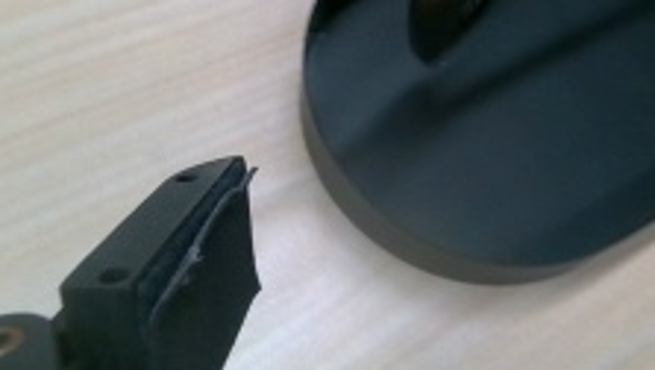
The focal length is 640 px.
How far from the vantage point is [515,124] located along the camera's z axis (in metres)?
0.255

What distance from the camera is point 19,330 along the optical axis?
7.1 centimetres

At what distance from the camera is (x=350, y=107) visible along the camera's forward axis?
0.824 ft

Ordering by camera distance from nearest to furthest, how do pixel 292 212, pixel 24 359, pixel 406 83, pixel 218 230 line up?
pixel 24 359
pixel 218 230
pixel 292 212
pixel 406 83

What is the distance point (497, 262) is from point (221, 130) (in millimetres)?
113

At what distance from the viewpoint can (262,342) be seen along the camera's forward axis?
0.218m

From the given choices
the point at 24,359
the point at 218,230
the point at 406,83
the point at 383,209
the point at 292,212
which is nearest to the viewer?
the point at 24,359

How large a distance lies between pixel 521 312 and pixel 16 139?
0.191 m

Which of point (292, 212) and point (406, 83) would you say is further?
point (406, 83)

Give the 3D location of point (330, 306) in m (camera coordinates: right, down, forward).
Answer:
(0.002, 0.042, 0.224)

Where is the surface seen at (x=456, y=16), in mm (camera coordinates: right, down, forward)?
(43, -56, 205)

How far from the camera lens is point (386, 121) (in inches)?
9.85

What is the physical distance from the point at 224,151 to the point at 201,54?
0.043m

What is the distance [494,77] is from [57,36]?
0.571 ft

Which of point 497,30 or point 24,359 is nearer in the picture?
point 24,359

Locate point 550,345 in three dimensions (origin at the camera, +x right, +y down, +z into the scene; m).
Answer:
(0.080, 0.058, 0.224)

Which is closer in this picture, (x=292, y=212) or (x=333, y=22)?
(x=292, y=212)

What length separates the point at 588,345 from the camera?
0.224 meters

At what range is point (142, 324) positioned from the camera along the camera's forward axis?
70 mm

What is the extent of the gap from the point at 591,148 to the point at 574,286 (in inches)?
2.36

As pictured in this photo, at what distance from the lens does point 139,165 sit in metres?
0.239

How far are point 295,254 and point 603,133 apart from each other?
138 mm

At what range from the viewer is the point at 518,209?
241 millimetres
